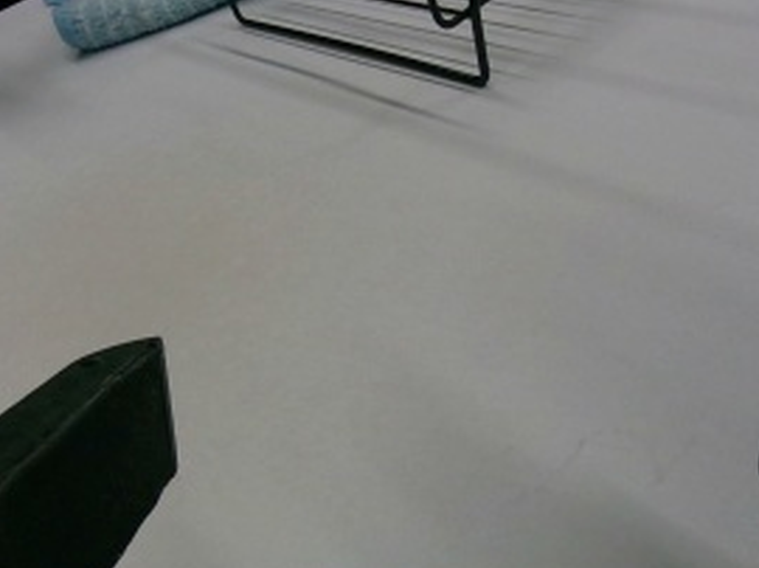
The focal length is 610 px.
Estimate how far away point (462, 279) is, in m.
0.192
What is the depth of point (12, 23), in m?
0.486
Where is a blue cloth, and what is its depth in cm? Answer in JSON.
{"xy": [105, 9], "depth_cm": 38.4}
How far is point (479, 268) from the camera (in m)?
0.193
